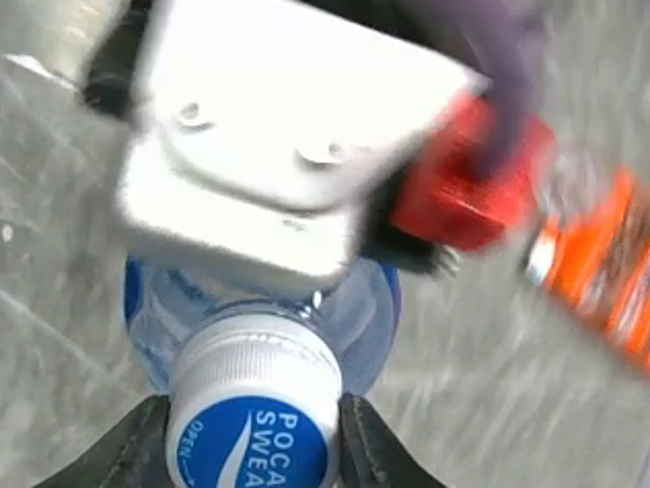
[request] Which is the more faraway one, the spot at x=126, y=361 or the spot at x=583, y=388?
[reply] The spot at x=583, y=388.
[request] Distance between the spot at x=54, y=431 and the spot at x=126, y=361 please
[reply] 5.6 cm.
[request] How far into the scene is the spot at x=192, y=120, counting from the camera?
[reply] 12.8 cm.
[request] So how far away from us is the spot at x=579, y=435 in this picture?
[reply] 66.1 cm.
